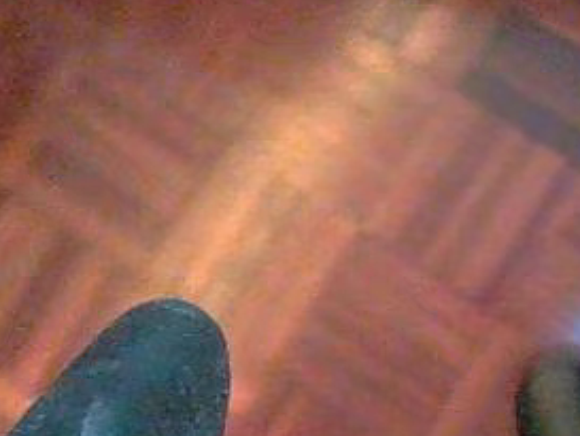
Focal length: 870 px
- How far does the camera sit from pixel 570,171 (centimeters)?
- 64.1 cm
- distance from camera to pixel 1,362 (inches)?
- 28.5 in
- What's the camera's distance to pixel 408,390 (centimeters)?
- 65.4 cm
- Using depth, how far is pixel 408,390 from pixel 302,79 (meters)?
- 0.257 m
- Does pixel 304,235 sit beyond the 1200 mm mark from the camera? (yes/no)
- no
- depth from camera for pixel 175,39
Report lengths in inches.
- 28.4 in
